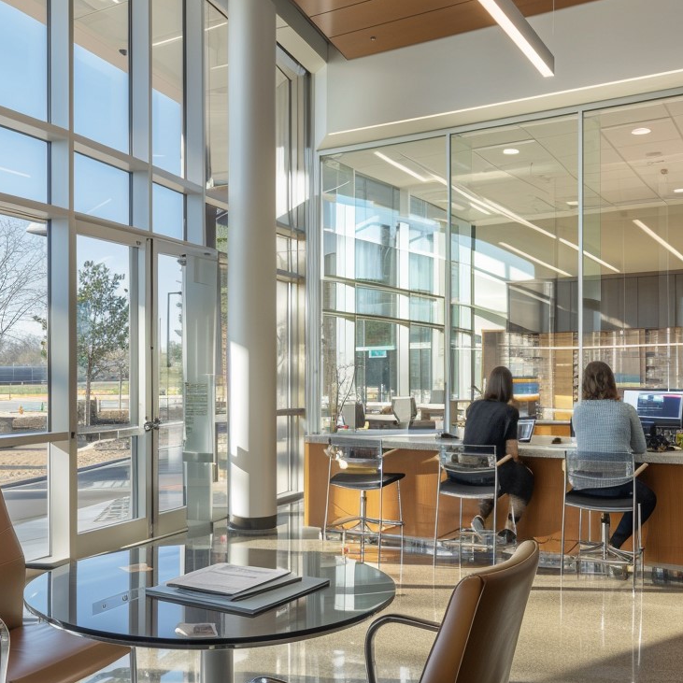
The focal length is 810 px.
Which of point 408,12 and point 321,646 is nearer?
point 321,646

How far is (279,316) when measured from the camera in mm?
8679

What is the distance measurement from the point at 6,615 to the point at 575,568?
4.11m

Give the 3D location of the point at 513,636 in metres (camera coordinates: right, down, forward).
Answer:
(0.41, 0.70, 1.97)

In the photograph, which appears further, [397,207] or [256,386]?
[397,207]

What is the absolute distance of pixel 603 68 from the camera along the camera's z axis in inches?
278

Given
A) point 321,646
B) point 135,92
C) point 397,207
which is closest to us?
point 321,646

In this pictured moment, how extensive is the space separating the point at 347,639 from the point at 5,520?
2.05 meters

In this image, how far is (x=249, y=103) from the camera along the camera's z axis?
6941mm

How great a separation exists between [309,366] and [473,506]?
311 centimetres

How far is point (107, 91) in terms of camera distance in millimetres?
6244

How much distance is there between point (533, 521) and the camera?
608cm

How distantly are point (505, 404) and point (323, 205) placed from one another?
387 centimetres

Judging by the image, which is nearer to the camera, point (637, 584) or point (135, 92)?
point (637, 584)

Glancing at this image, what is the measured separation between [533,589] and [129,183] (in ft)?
14.1

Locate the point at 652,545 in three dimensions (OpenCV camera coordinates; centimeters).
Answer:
(213, 139, 565)

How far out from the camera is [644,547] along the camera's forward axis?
5682mm

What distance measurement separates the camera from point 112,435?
20.5ft

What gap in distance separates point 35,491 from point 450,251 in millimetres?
4655

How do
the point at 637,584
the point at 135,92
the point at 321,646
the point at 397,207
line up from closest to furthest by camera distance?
the point at 321,646 → the point at 637,584 → the point at 135,92 → the point at 397,207

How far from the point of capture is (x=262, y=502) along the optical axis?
23.1 feet

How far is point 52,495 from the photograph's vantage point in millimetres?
5699

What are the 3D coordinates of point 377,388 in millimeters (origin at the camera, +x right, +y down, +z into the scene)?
(388, 496, 8674)
